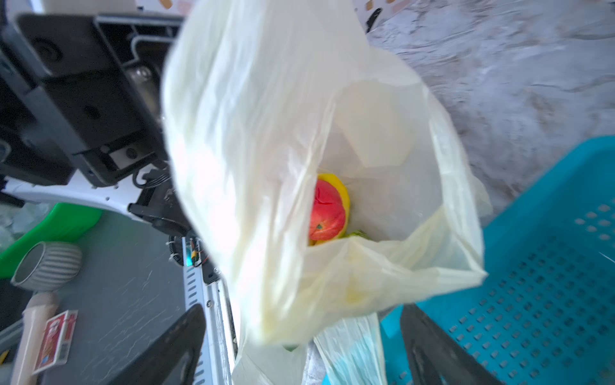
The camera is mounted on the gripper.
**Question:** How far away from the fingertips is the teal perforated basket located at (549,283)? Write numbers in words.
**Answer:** Thirty-one centimetres.

